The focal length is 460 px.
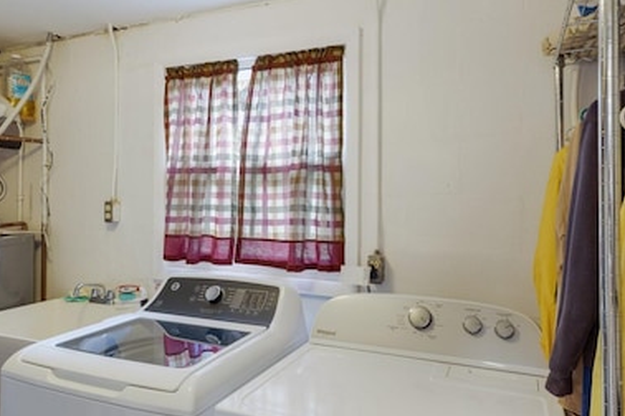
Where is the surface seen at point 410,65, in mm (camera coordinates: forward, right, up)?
(1763, 382, 558)

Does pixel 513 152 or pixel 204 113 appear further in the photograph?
pixel 204 113

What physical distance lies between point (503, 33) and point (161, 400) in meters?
1.59

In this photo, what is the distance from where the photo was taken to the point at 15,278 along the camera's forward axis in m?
2.24

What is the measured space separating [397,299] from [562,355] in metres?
0.72

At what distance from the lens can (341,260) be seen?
6.10ft

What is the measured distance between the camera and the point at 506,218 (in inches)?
64.4

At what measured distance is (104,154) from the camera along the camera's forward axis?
7.75ft

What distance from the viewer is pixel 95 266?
7.85 feet

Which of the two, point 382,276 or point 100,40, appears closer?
point 382,276

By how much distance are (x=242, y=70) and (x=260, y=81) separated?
0.16 metres

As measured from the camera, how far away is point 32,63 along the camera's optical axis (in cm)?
254

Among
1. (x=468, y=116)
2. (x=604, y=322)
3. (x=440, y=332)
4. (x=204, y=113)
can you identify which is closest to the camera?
(x=604, y=322)

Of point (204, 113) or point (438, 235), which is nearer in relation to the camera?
point (438, 235)

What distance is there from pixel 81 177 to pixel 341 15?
1587 mm

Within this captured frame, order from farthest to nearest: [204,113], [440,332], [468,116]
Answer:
[204,113] → [468,116] → [440,332]

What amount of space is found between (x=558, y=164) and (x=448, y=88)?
0.59m

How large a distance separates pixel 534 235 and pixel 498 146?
1.11 feet

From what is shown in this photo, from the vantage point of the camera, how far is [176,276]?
74.1 inches

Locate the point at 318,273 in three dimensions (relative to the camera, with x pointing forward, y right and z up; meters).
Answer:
(1.92, 0.02, -0.27)

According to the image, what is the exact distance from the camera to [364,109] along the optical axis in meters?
1.83

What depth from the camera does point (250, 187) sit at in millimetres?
2020

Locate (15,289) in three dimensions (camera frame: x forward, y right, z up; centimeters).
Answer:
(224, -144, -39)
